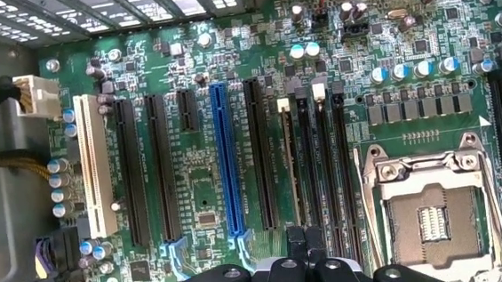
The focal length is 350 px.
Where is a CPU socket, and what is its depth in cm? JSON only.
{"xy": [431, 218], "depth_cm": 20.4}
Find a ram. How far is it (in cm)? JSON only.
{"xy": [289, 165], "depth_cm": 20.8}
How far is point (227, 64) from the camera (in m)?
0.215
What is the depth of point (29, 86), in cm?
19.8
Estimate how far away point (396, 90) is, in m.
0.208
